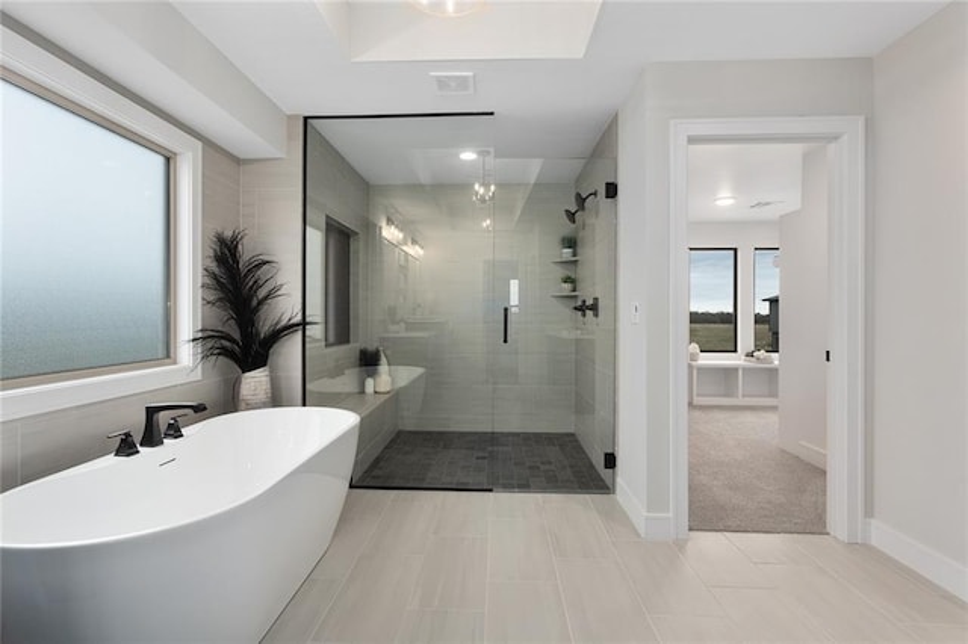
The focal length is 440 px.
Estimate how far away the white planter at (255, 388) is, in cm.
262.5
